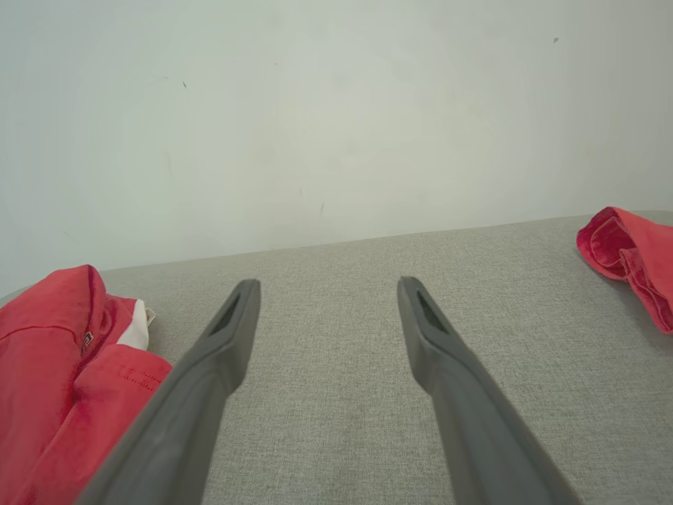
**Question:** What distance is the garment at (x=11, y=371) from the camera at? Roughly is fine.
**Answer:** 207 mm.

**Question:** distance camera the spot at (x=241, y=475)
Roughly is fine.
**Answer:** 200 mm.

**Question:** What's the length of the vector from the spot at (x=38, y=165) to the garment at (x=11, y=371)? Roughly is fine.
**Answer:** 688 mm.

